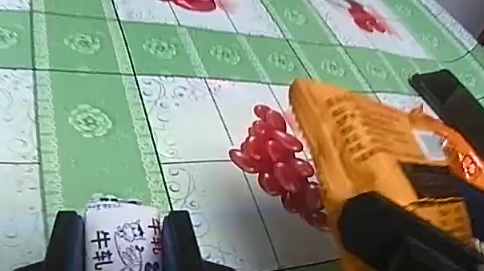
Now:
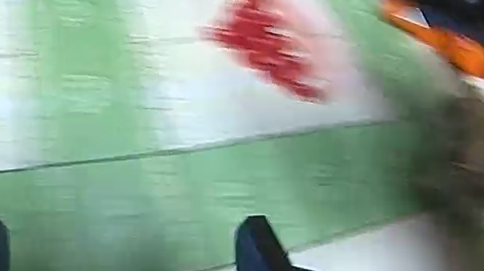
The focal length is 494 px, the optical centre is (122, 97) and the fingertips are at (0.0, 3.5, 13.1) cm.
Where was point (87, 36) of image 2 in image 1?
[102, 150]
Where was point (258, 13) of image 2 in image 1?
[273, 133]
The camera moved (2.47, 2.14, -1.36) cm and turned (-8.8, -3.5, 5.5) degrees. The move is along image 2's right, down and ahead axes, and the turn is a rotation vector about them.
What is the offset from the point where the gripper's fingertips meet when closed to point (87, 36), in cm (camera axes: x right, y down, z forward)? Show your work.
Match in image 1: (102, 150)
Lens distortion: small
With the camera's turn undone = (102, 150) rotated by (8.8, 3.5, -5.5) degrees = (134, 74)
Shift in x = 134 - 87 = 47 px
Pixels from centre = 134 - 122 = 12 px
Depth = (focal length * move right - pixels from centre * move ahead) / shift = (494 * 2.47 - 12 * (-1.36)) / 47 = (1220.18 - (-16.32)) / 47 = 1236.5 / 47 = 26.3 cm
Right of the camera = (x - centre x) * depth / focal length = (87 - 122) * 26.3 / 494 = -1.9 cm
Down from the camera = (y - centre y) * depth / focal length = (36 - 97) * 26.3 / 494 = -3.2 cm
Offset = (right, down, depth) - fingertips = (-1.9, -3.2, 26.3) - (0.0, 3.5, 13.1) = (-1.9, -6.7, 13.2) cm
Is that point where the fingertips would close? no
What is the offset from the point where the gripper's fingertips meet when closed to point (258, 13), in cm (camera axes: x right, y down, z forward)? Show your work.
Match in image 1: (273, 133)
Lens distortion: small
With the camera's turn undone = (273, 133) rotated by (8.8, 3.5, -5.5) degrees = (306, 41)
Shift in x = 306 - 258 = 48 px
Pixels from centre = 306 - 122 = 184 px
Depth = (focal length * move right - pixels from centre * move ahead) / shift = (494 * 2.47 - 184 * (-1.36)) / 48 = (1220.18 - (-250.24)) / 48 = 1470.42 / 48 = 30.6 cm
Right of the camera ~ 8.7 cm
Down from the camera ~ -5.4 cm
Offset = (right, down, depth) - fingertips = (8.7, -5.4, 30.6) - (0.0, 3.5, 13.1) = (8.7, -8.9, 17.5) cm
Is that point where the fingertips would close? no
